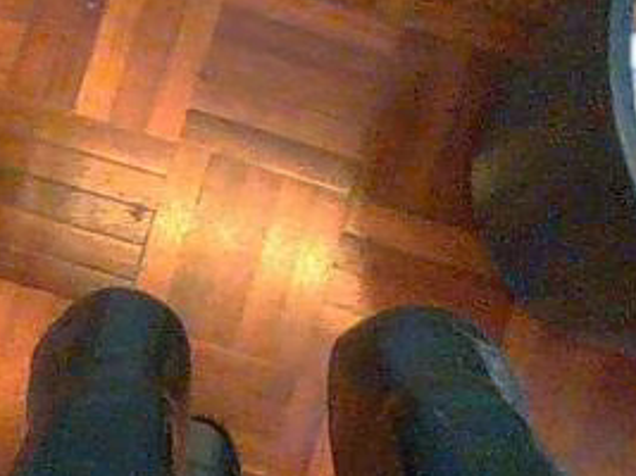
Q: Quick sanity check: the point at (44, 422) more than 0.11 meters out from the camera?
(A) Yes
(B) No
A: (B) No
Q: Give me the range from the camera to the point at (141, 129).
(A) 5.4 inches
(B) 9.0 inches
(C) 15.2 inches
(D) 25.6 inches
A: (D) 25.6 inches
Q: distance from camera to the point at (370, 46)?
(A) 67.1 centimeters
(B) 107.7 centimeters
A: (A) 67.1 centimeters
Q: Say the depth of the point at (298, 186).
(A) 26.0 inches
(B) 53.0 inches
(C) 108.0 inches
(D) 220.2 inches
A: (A) 26.0 inches
